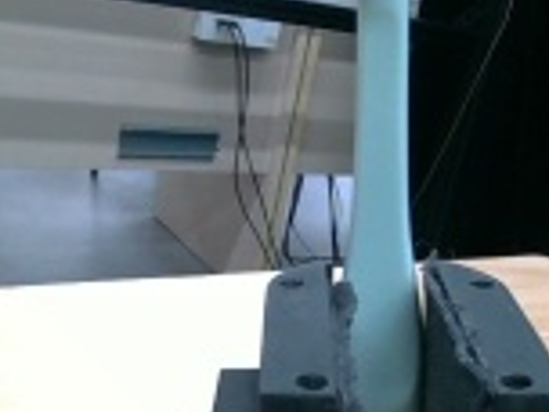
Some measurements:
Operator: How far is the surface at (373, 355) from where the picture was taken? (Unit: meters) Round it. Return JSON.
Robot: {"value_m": 0.1}
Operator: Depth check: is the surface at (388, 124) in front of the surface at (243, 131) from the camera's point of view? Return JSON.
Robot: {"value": true}
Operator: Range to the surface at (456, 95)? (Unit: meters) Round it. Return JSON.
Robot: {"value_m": 1.4}
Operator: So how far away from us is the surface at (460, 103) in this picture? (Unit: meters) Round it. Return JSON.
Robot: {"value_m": 1.4}
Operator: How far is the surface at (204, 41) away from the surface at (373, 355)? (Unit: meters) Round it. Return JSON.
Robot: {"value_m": 1.4}
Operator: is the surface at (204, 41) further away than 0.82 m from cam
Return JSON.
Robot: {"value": true}
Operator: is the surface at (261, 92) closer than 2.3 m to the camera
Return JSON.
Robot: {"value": true}
